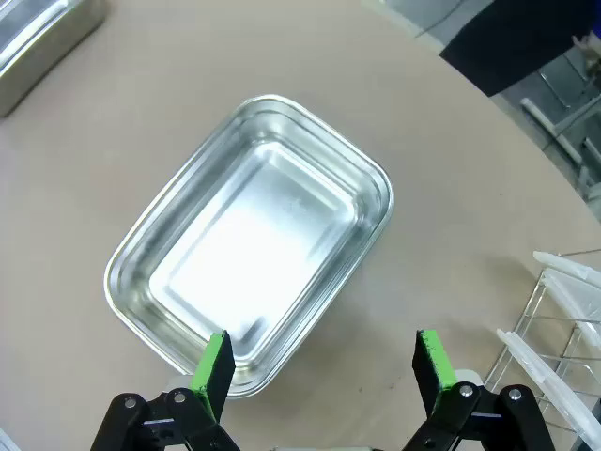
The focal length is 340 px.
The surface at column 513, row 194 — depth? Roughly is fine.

10 inches

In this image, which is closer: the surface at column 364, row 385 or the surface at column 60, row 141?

The surface at column 364, row 385

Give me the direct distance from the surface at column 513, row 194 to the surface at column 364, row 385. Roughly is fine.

8 inches

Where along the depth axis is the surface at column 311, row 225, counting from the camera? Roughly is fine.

10 inches

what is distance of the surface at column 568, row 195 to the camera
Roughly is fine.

10 inches

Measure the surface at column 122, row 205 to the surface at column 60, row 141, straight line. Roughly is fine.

4 inches

